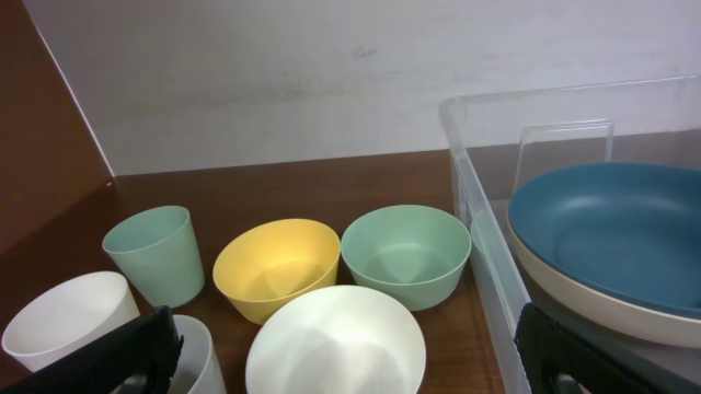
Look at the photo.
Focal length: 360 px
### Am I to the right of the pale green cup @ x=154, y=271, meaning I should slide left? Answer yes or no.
Yes.

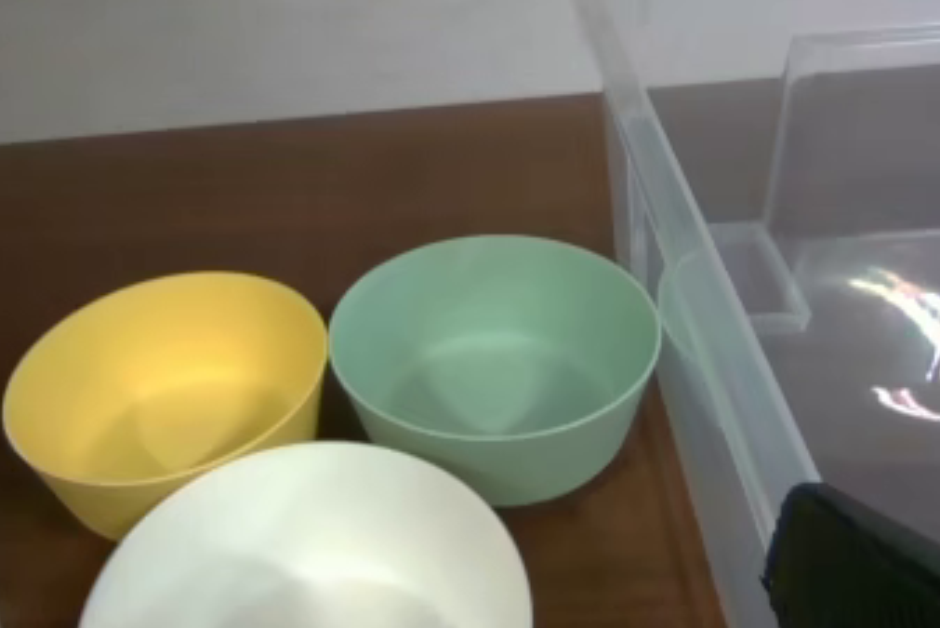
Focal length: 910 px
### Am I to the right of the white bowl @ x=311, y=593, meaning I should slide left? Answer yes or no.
Yes.

